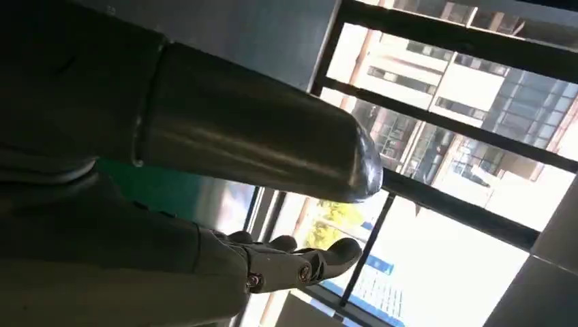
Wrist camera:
camera to pixel 537,276 distance pls
No need to be exact. -> 137 cm
Camera-to-pixel 559,281 range? No need to be exact. -> 134 cm
What's the range from the camera to pixel 544,297? No need to be exact. -> 136 cm
Straight-line distance, pixel 536,309 to pixel 537,276? No need to be exact. -> 16 cm
Tell me how far it is between pixel 544,297 and pixel 531,314. No need to be exact. -> 11 cm
